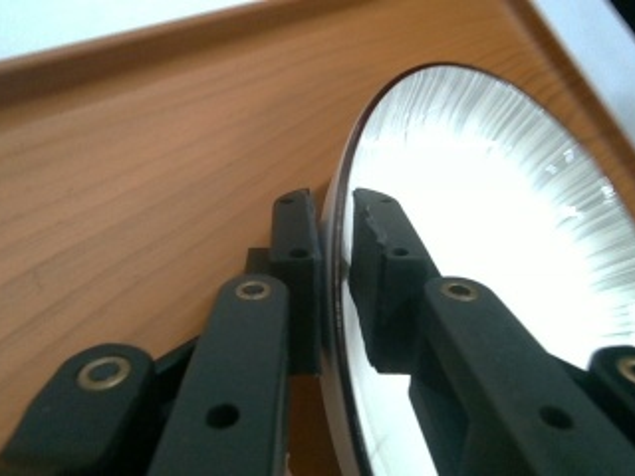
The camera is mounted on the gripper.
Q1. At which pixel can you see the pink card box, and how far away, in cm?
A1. I'd need a view that shows the pink card box, and this one doesn't.

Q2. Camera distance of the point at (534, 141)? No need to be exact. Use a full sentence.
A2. Relative to the camera, the point at (534, 141) sits at a depth of 19 centimetres.

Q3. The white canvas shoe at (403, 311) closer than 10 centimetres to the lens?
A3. I'd need a view that shows the white canvas shoe, and this one doesn't.

